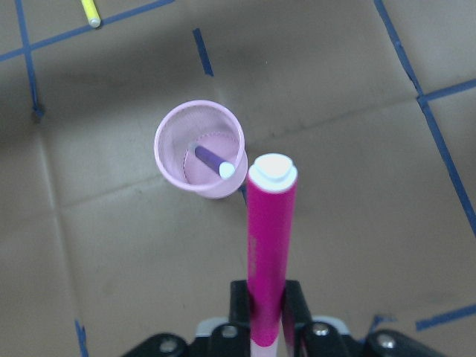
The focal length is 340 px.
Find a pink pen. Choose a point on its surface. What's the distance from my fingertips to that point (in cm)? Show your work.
Where the fingertips would meet: pixel (265, 305), depth ≈ 16.0 cm
Pink pen: pixel (273, 172), depth ≈ 10.1 cm
Ahead = object depth - fingertip depth = 10.1 - 16.0 = -5.9 cm
Right of the fingertips ≈ -0.2 cm
Down from the fingertips ≈ -6.1 cm
Total distance = √(ahead² + right² + down²) = √((-5.9)² + (-0.2)² + (-6.1)²) = 8.5 cm
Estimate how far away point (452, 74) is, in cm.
42.4
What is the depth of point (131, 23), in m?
0.48
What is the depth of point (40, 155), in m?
0.46
